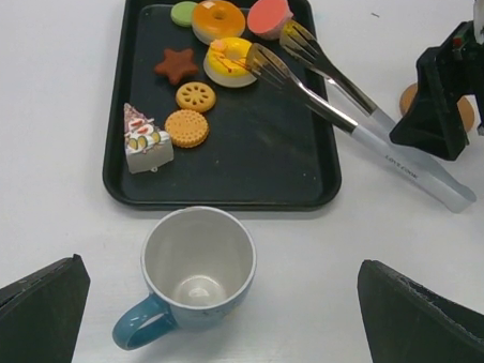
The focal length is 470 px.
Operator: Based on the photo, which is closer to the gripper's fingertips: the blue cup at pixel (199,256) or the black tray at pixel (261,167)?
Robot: blue cup
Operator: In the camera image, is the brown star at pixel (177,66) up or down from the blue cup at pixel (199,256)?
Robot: up
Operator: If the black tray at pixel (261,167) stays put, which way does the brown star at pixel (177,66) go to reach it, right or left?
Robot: right
